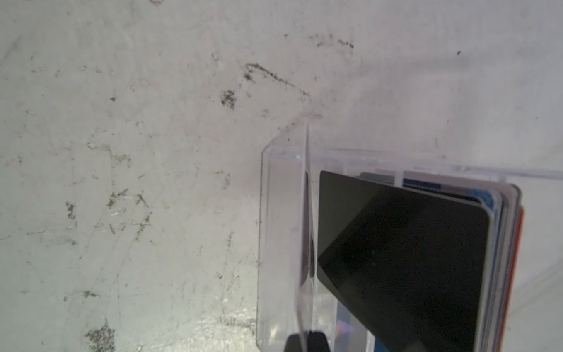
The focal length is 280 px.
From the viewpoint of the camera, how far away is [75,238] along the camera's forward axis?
0.151 m

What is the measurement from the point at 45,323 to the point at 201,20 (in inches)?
6.60

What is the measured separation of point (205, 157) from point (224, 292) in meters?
0.068

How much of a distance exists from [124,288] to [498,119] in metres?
0.216

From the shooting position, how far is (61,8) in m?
0.140

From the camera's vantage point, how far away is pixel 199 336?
155 millimetres

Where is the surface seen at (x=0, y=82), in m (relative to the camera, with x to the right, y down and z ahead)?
(-0.131, -0.040, 0.143)

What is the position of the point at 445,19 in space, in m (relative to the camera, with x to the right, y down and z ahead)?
(0.082, -0.073, 0.137)

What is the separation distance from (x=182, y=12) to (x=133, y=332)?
15.6 cm

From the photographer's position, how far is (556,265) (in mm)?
149

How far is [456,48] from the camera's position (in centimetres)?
13.8

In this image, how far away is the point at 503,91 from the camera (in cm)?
14.0

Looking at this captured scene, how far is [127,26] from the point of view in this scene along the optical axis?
14.0cm

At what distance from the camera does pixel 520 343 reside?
0.154 meters

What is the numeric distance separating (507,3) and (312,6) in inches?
3.89

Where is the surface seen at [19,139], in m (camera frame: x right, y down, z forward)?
(-0.125, -0.016, 0.146)

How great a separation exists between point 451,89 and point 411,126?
0.026m

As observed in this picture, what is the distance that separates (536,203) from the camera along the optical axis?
0.477 feet
